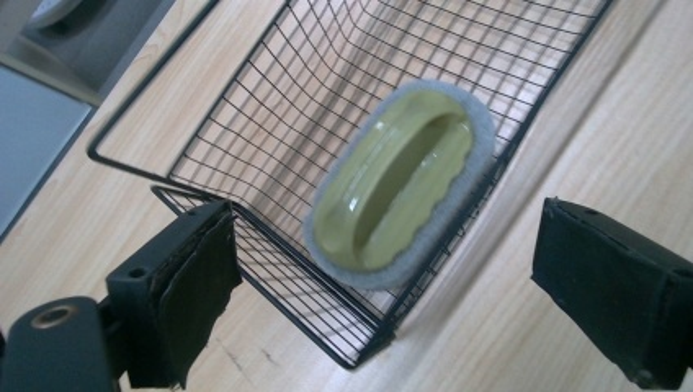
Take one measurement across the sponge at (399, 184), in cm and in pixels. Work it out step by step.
Actual size ≈ 13.2 cm
Endpoints: (335, 277), (464, 92)
Size in the image = √((464 - 335)² + (277 - 92)²) = 226 px
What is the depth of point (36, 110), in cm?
108.3
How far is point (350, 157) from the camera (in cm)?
20.0
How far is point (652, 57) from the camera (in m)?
0.20
